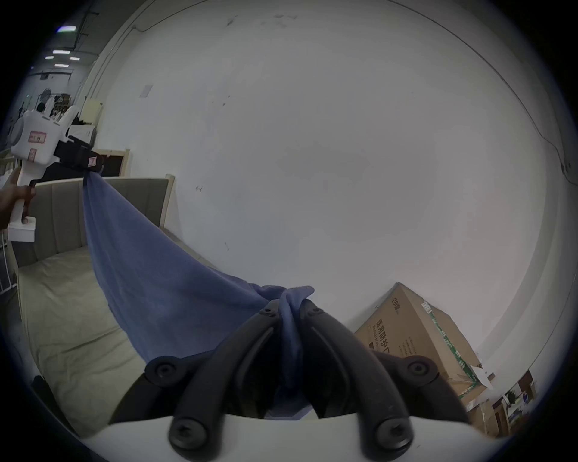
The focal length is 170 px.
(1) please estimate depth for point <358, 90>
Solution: 62 cm
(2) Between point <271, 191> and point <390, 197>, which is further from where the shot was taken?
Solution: point <271, 191>
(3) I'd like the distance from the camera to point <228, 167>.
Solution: 86 cm
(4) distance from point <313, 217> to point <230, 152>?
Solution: 57 cm
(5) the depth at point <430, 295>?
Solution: 71 cm
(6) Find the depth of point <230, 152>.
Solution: 84 cm
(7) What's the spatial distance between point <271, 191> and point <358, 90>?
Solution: 70 cm
